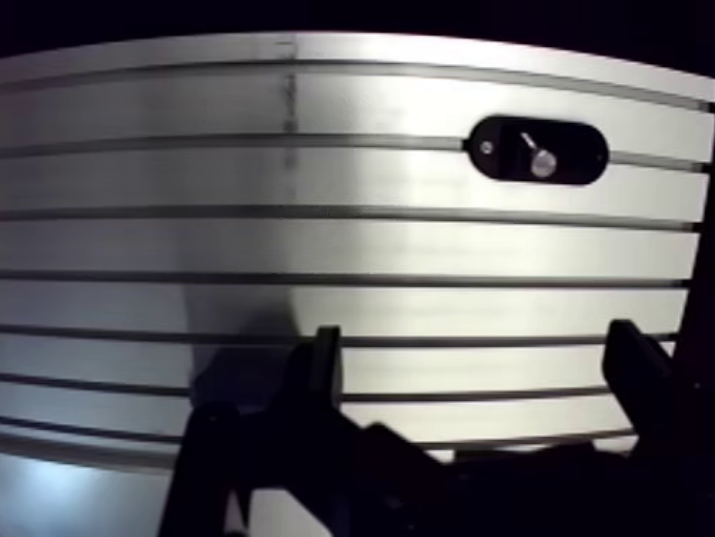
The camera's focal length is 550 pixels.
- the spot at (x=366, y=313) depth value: 40.4 cm
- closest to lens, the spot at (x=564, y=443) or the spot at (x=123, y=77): the spot at (x=123, y=77)
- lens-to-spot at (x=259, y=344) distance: 41.3 cm
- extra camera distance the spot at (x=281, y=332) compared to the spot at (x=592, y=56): 6.3 cm
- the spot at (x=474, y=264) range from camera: 39.4 cm
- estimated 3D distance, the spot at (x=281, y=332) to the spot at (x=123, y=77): 22.2 cm
